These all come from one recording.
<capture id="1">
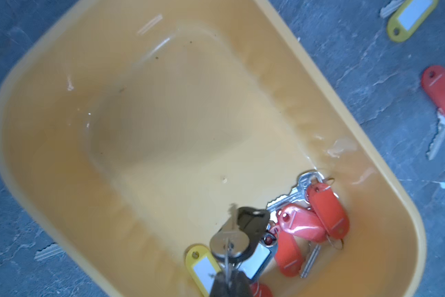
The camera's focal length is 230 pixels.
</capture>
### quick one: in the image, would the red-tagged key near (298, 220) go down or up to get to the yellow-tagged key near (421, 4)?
up

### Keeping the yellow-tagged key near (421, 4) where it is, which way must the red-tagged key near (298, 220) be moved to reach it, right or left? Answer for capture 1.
right

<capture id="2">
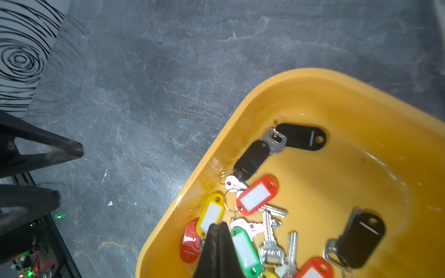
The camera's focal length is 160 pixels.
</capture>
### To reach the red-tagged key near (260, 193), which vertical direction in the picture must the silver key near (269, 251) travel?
up

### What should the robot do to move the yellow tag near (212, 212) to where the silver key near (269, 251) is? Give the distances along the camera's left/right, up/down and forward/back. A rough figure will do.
right: 59 millimeters, down: 27 millimeters, back: 21 millimeters

